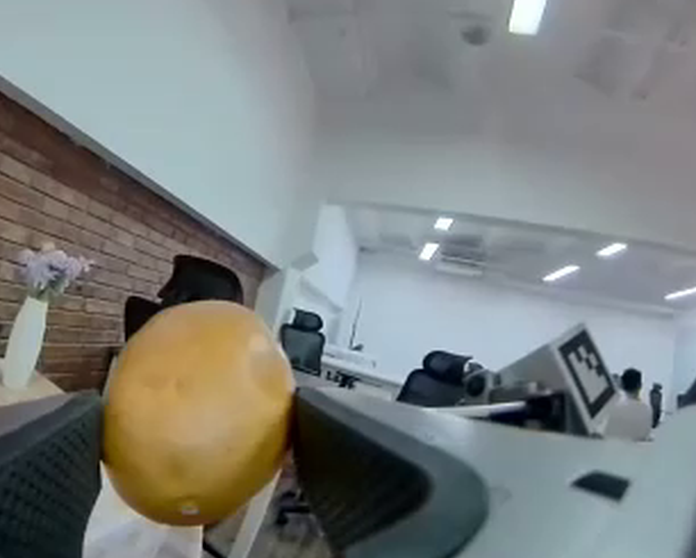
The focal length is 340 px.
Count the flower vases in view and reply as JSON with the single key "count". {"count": 1}
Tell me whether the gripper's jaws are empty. No, they aren't empty.
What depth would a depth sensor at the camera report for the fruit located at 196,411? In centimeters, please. 8.7 cm.
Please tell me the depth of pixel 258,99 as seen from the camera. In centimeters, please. 178.4 cm.
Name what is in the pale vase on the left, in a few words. Light purple flowers
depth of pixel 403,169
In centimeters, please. 290.1 cm.
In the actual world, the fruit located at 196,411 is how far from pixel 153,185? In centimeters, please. 128.4 cm.
